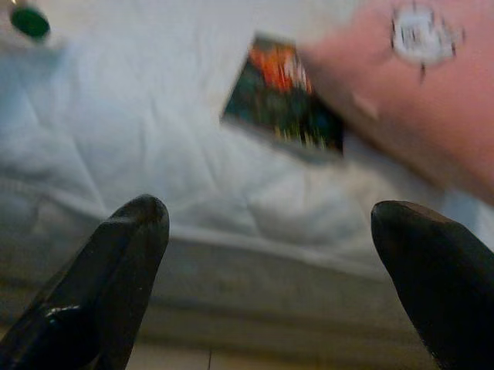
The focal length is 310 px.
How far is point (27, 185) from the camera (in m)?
0.323
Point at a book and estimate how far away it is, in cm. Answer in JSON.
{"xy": [273, 102], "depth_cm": 35.7}
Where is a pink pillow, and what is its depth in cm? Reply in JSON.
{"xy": [407, 72], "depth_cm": 28.9}
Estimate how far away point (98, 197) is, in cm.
32.3
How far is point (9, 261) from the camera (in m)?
0.442
